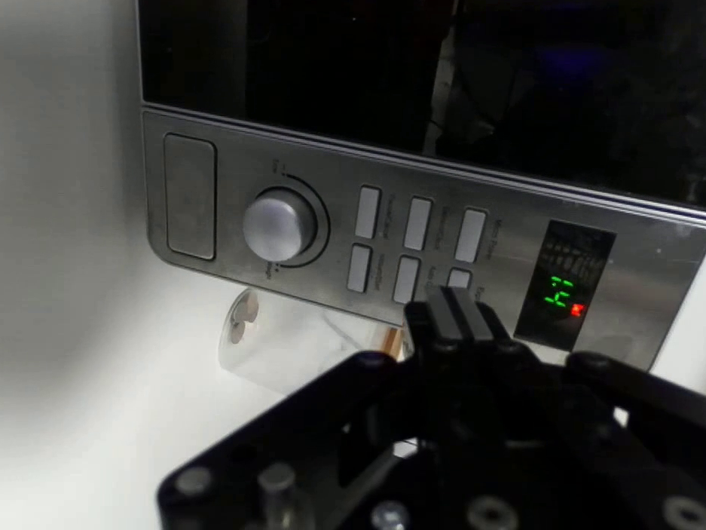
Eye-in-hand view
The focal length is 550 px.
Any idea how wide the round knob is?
About 3 cm
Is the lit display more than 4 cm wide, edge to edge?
Nope
